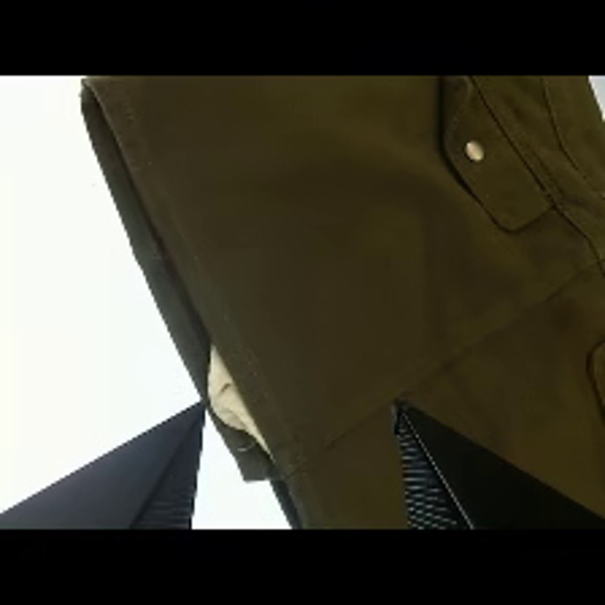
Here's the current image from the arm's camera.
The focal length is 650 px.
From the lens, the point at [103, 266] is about 0.368 metres away.
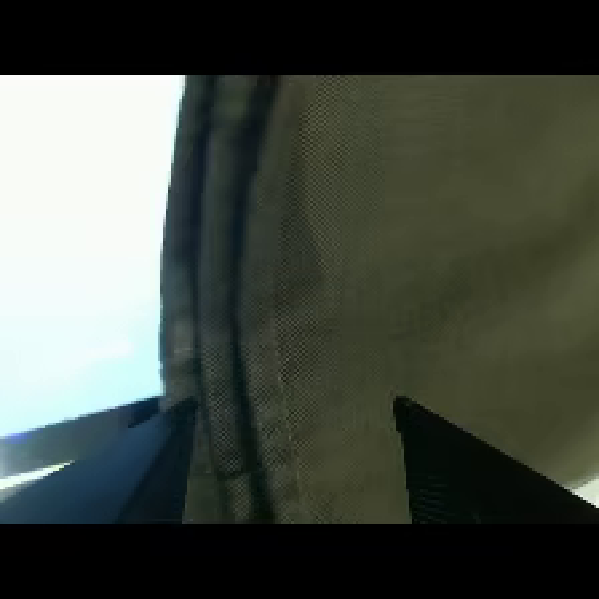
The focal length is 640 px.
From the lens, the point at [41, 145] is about 0.162 metres away.
